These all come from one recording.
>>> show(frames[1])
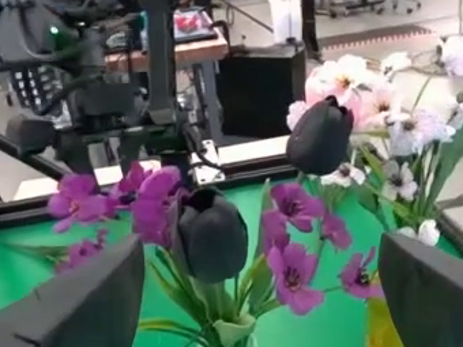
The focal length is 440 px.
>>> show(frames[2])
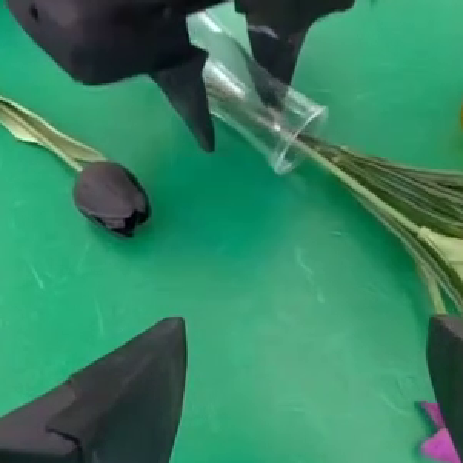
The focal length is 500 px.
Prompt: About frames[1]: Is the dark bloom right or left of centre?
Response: right

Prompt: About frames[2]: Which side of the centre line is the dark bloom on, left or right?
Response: left

